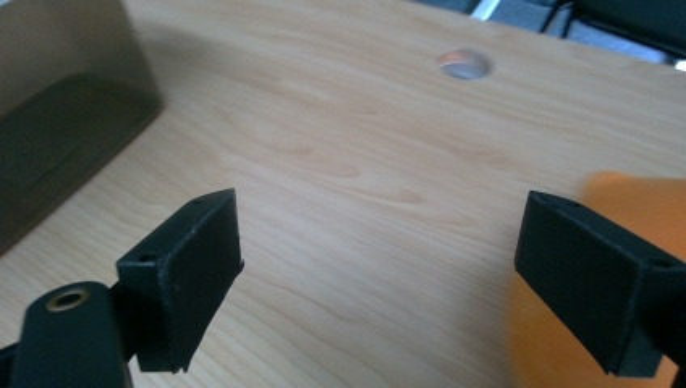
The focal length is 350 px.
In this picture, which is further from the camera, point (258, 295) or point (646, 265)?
point (258, 295)

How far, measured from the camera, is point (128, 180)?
25.6 cm

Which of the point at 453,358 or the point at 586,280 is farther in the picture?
the point at 453,358

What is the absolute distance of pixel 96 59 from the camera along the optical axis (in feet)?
1.022

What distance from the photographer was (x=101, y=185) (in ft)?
0.835

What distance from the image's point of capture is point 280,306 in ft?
0.659

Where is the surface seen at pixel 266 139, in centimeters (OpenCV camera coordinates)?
(-6.0, -4.2, 27.7)

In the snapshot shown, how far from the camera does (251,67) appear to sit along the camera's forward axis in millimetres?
334

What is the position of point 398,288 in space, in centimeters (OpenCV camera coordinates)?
(3.3, 5.5, 20.5)

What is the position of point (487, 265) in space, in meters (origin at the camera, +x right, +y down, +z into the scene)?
(0.088, 0.044, 0.212)

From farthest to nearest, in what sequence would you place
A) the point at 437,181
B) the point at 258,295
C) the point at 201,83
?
the point at 201,83 > the point at 437,181 > the point at 258,295

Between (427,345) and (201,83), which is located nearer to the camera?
(427,345)

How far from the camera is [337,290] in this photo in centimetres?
20.6

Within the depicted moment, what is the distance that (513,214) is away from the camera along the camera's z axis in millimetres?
233

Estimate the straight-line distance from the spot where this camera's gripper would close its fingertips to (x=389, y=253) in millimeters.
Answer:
112

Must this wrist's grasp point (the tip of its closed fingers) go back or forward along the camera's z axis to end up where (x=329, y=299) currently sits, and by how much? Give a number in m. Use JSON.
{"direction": "forward", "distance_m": 0.090}

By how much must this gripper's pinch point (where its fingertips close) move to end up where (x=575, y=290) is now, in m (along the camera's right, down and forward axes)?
(0.043, 0.015, -0.035)

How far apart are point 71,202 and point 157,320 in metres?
0.240

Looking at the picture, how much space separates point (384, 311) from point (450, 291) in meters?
0.040

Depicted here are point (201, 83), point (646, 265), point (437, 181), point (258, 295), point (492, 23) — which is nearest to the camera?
point (646, 265)

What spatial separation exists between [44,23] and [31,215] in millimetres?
163

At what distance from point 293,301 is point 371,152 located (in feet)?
0.407

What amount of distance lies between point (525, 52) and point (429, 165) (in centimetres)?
18.0

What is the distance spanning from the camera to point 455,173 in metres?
0.254

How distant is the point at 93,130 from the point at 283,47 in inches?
7.29

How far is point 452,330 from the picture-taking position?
19.1 centimetres

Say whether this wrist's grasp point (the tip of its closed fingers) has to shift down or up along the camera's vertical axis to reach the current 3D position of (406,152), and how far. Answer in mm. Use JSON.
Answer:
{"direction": "up", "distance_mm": 37}
